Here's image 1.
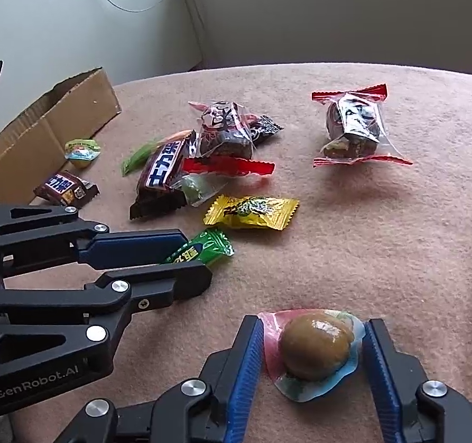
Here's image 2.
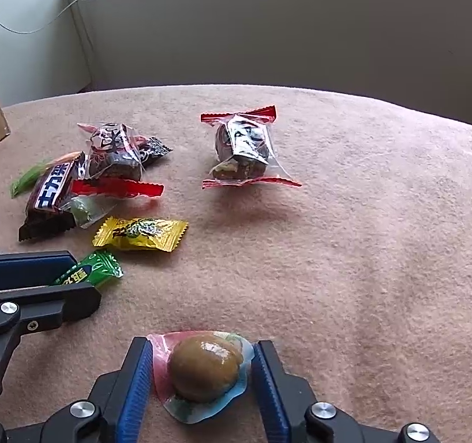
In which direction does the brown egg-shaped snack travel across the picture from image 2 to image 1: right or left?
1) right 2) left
1) right
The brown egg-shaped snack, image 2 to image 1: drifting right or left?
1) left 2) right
2) right
